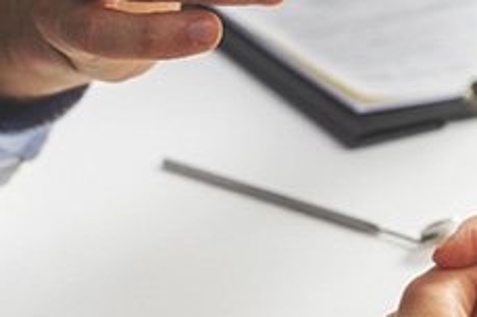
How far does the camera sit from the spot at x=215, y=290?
99.3 cm
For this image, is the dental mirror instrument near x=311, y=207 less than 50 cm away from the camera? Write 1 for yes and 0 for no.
0
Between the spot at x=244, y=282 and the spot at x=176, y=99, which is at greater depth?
the spot at x=176, y=99
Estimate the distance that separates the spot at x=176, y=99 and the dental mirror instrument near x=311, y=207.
12.8 cm
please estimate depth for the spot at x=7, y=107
106.2 cm
